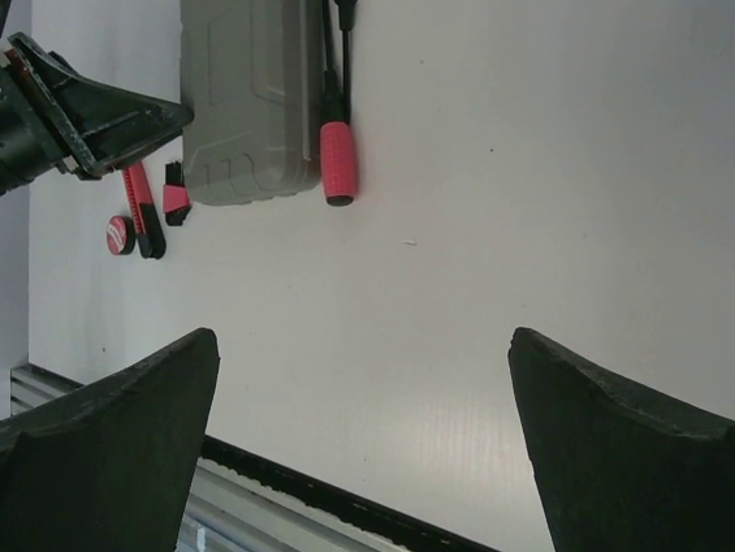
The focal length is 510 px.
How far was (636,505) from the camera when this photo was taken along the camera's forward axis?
0.080 m

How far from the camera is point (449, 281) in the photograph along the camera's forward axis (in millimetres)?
309

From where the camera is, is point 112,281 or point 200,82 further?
point 112,281

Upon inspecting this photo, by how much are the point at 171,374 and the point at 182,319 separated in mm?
397

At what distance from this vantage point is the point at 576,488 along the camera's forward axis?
102 millimetres

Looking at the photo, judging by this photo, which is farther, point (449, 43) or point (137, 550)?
point (449, 43)

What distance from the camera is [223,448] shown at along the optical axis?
0.453 meters

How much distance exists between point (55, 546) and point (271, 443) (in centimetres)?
35.5

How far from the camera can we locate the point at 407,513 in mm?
330

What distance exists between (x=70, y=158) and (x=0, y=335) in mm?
553

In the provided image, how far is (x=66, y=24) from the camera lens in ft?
2.099

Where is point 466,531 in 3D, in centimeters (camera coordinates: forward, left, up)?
(30.4, -6.0, -15.4)

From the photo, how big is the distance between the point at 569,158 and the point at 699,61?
0.068m

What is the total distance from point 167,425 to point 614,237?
0.225 metres

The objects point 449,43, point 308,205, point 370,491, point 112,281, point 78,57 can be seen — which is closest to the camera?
point 449,43

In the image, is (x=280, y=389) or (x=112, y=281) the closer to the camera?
(x=280, y=389)

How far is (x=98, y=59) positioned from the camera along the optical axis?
588 mm

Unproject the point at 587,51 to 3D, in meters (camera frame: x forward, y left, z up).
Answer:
(0.259, -0.113, 0.115)

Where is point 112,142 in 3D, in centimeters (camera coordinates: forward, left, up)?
(37.7, 19.0, 9.9)

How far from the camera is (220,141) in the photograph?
36.9 centimetres

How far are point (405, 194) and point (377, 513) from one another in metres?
0.216

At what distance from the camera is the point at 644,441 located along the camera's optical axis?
7.8 cm

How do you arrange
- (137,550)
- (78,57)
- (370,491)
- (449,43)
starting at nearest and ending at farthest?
(137,550) → (449,43) → (370,491) → (78,57)
